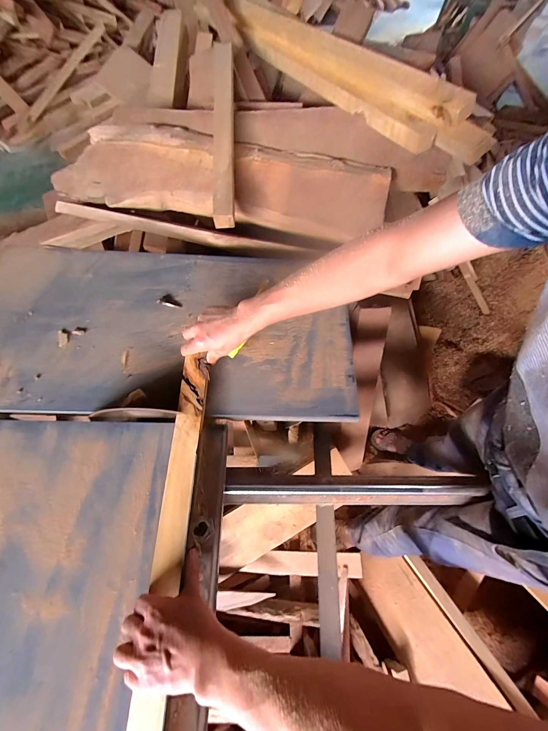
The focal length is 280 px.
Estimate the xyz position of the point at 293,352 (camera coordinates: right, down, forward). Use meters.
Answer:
(0.043, -0.028, 0.599)

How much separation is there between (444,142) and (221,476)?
891mm

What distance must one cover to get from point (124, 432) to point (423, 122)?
3.146 ft

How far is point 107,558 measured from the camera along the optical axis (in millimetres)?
433

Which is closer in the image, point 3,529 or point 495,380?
point 3,529

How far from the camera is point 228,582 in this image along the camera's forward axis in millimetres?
939

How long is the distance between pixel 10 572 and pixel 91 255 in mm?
622

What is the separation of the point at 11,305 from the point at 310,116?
0.92 m

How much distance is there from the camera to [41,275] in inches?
25.76

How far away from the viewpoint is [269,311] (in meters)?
0.44

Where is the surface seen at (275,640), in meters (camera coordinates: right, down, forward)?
(0.004, 0.836, 0.849)

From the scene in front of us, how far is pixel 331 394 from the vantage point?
55.7cm

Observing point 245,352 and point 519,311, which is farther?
point 519,311

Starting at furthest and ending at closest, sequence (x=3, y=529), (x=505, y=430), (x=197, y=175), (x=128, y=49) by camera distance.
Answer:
(x=128, y=49) → (x=197, y=175) → (x=3, y=529) → (x=505, y=430)

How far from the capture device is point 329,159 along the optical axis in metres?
0.78

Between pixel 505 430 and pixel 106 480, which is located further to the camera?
pixel 106 480

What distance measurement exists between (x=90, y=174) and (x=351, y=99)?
0.77 meters

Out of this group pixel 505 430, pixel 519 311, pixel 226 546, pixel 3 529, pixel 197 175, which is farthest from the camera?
pixel 519 311

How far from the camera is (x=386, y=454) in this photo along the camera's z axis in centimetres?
117.8

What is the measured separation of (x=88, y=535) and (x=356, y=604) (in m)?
1.03

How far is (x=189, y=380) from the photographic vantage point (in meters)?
0.53

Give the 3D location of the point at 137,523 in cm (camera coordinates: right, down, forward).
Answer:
(-22.3, 25.7, 45.5)

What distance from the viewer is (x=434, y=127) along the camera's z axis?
0.66m
